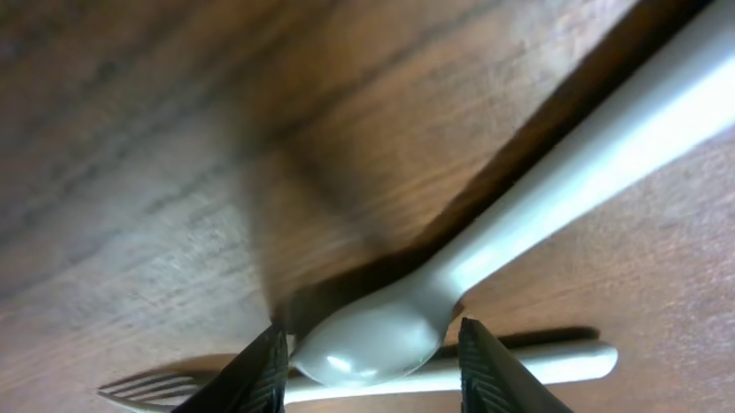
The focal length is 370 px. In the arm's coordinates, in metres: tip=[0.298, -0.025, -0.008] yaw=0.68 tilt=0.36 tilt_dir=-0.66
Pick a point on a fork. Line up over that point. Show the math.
Fork: pixel (565, 361)
Going straight down, the gripper lands at: (363, 341)
Gap right in the picture ~ 0.059 m
Gap up in the picture ~ -0.017 m
Picture right, in the arm's axes = (cos(yaw), sin(yaw)) = (cos(0.68), sin(0.68)) = (0.778, 0.629)
Picture up, in the arm's axes = (-sin(yaw), cos(yaw)) = (-0.629, 0.778)
Move = gap right * picture right + gap up * picture up = 0.059 * (0.778, 0.629) + (-0.017) * (-0.629, 0.778) = (0.057, 0.024) m
New position = tip + move = (0.298, -0.025) + (0.057, 0.024) = (0.355, -0.001) m
Distance to move = sqrt(0.057**2 + 0.024**2) = 0.062 m
Lined up before the move (within 0.02 m)? 0.062 >= 0.02, so no
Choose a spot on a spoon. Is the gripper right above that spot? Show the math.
Spoon: pixel (670, 109)
Going straight down, the gripper lands at: (363, 341)
Gap right in the picture ~ 0.040 m
Gap up in the picture ~ 0.067 m
Picture right, in the arm's axes = (cos(yaw), sin(yaw)) = (cos(0.68), sin(0.68)) = (0.778, 0.629)
Picture up, in the arm's axes = (-sin(yaw), cos(yaw)) = (-0.629, 0.778)
Move = gap right * picture right + gap up * picture up = 0.040 * (0.778, 0.629) + 0.067 * (-0.629, 0.778) = (-0.011, 0.077) m
New position = tip + move = (0.298, -0.025) + (-0.011, 0.077) = (0.287, 0.052) m
Distance to move = sqrt((-0.011)**2 + 0.077**2) = 0.078 m
Lined up (within 0.02 m)? 0.078 >= 0.02, so no
